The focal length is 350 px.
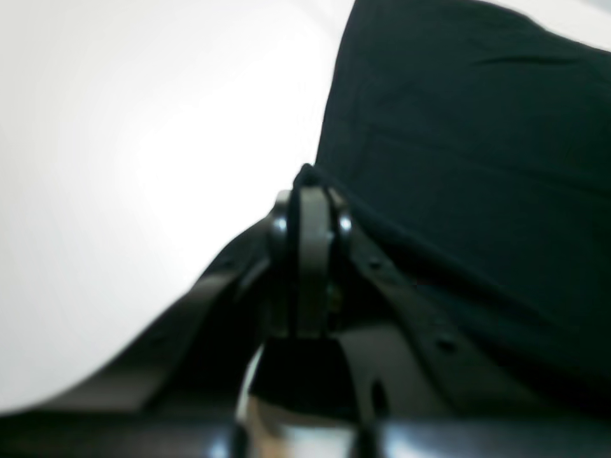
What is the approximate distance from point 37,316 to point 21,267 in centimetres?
3.1

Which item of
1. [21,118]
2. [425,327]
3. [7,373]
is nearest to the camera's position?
[425,327]

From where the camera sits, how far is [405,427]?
3.8cm

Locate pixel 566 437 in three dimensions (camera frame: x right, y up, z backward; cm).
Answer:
(2.9, -2.4, -3.9)

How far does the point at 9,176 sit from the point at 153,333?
0.214 metres

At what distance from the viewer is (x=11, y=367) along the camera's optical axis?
0.163 meters

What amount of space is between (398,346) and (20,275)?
20.8cm

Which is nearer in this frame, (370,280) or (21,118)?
(370,280)

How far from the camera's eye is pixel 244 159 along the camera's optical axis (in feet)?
0.775

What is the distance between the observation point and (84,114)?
23.2 cm

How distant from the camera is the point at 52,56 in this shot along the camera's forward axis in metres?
0.246

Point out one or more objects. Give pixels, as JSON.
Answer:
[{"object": "T-shirt", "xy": [523, 159]}]

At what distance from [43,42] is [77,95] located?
5.7cm

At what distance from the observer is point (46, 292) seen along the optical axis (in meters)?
0.181

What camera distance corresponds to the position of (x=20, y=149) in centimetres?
21.3

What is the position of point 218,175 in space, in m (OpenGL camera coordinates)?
(-0.057, 0.036, -0.228)

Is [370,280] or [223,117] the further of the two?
[223,117]

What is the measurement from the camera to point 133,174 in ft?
0.719
